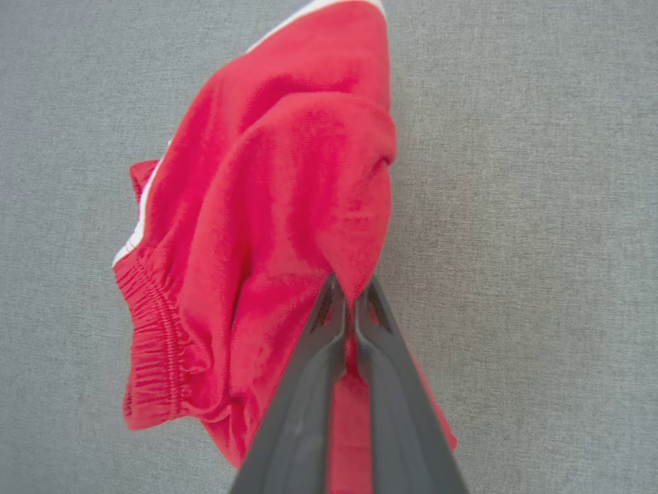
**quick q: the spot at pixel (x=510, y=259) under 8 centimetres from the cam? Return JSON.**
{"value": false}

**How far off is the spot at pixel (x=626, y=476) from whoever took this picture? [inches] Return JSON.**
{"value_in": 5.6}

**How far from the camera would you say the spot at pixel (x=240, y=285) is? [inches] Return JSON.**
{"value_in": 5.0}

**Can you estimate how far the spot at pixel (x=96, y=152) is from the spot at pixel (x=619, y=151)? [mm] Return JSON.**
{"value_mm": 308}

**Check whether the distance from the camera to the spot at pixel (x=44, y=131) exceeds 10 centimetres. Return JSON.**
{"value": true}

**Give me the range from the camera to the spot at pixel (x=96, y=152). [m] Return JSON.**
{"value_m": 0.228}

